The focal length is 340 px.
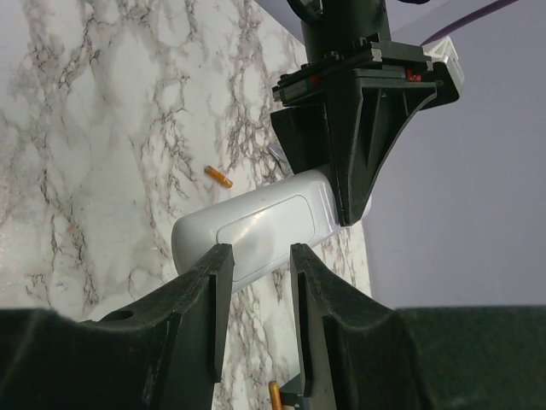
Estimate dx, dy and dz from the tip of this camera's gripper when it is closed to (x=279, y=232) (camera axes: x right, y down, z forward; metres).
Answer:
(0.008, -0.006, 0.026)

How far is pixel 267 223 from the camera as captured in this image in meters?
0.17

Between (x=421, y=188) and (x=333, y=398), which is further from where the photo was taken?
(x=421, y=188)

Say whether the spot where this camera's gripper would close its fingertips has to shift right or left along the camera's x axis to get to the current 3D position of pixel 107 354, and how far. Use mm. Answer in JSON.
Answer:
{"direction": "left", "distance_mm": 16}

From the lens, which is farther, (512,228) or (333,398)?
(512,228)

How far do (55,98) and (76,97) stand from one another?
0.065 ft

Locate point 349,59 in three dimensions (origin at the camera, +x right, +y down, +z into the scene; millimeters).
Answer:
(41, -81, 183)

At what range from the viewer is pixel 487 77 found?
2.162 ft

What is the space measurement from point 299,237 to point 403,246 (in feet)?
2.00

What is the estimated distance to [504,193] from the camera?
0.61 m

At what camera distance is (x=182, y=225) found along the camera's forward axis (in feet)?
0.50

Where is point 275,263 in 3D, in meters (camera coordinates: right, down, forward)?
(0.000, 0.029, 0.173)

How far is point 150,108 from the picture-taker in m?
0.39

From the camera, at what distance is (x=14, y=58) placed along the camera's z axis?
28.9 centimetres

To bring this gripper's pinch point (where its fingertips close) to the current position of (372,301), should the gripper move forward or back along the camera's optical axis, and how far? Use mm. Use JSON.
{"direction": "back", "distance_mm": 68}

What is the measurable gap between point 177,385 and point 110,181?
30.8 cm

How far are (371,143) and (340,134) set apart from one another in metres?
0.02

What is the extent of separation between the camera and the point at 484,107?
657mm

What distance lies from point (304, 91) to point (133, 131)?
0.771 feet

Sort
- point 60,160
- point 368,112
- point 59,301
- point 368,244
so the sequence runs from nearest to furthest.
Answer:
point 368,112 < point 59,301 < point 60,160 < point 368,244

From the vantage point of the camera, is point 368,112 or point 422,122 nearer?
point 368,112

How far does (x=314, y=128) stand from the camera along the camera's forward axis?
0.23 metres

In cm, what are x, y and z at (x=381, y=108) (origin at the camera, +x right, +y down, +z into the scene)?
(6.8, -6.3, 21.3)

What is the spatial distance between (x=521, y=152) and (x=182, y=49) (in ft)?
2.00

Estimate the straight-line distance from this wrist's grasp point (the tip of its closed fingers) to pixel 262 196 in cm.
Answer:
3.5

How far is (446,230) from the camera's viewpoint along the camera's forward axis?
0.67m

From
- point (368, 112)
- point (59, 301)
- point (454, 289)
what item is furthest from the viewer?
point (454, 289)
